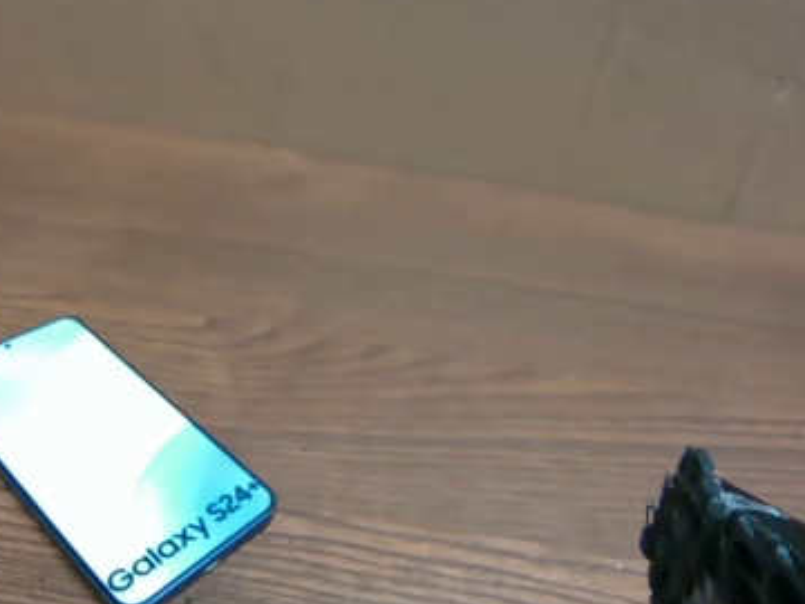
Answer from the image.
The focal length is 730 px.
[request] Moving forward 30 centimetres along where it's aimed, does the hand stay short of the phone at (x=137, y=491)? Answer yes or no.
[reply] no
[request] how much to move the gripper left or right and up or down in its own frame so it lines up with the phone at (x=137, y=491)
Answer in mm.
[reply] 74 to the left, then 141 down
